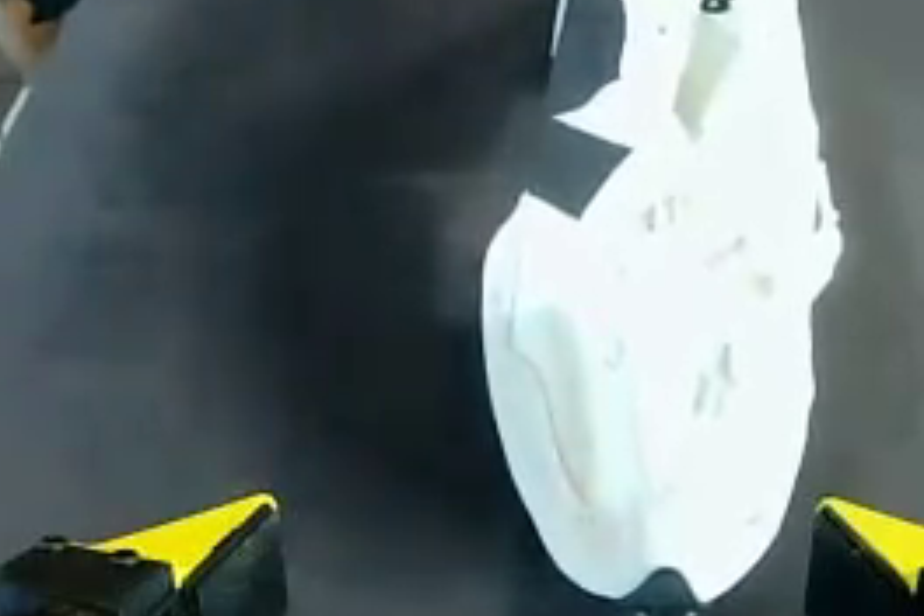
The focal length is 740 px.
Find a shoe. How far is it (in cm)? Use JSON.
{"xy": [663, 257], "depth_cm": 20.2}
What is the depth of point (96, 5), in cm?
36.0
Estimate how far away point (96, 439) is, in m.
0.248
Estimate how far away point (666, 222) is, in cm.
20.2
